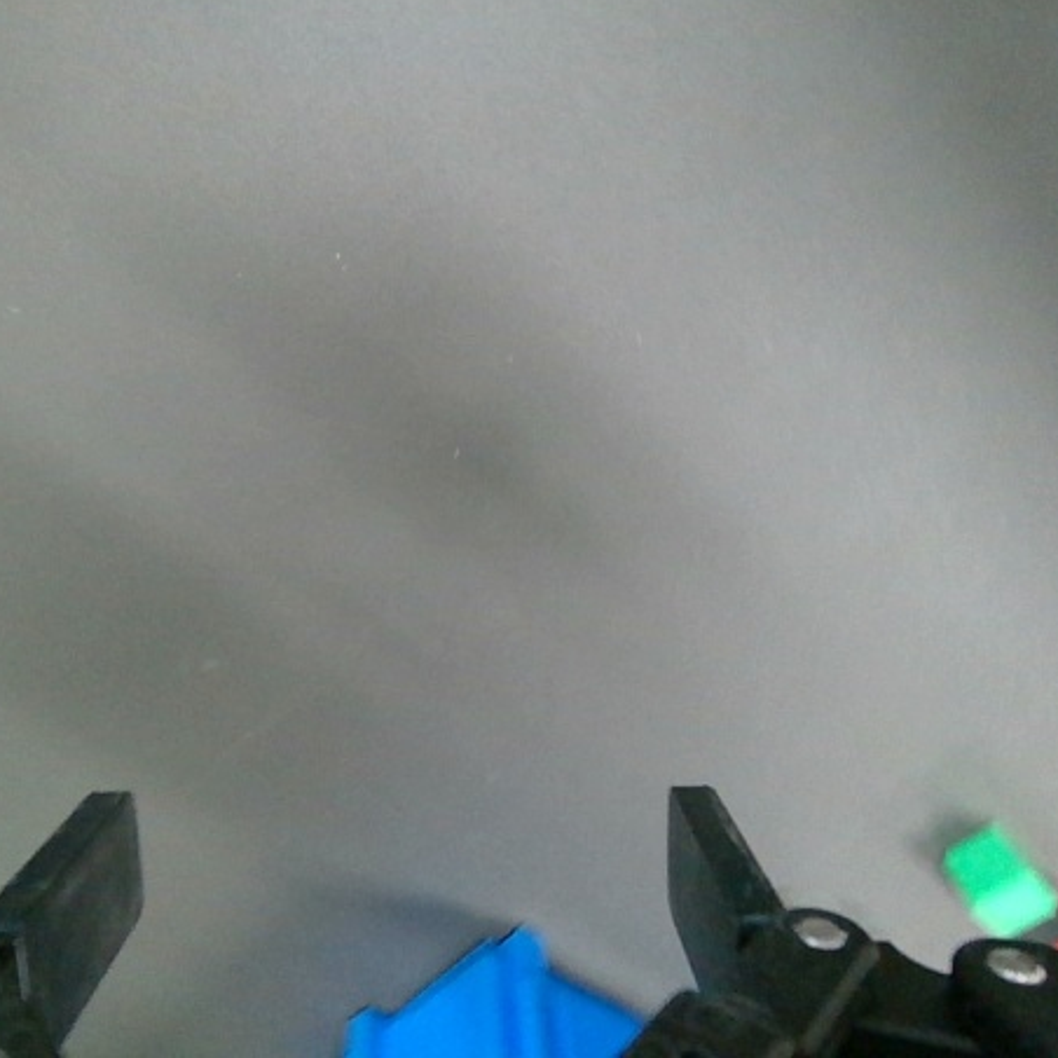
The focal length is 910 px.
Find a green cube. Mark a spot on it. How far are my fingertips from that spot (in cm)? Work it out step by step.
Where the fingertips would meet: at (406, 849), depth: about 16.4 cm
Green cube: at (1010, 900), depth: about 49.4 cm
Ahead = object depth - fingertip depth = 49.4 - 16.4 = 33.0 cm
Right of the fingertips: about 31.1 cm
Down from the fingertips: about 15.4 cm
Distance = sqrt(ahead^2 + right^2 + down^2) = sqrt(33.0^2 + 31.1^2 + 15.4^2) = 47.9 cm
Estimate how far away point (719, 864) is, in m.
0.122
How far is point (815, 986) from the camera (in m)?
0.096
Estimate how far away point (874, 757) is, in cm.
47.4
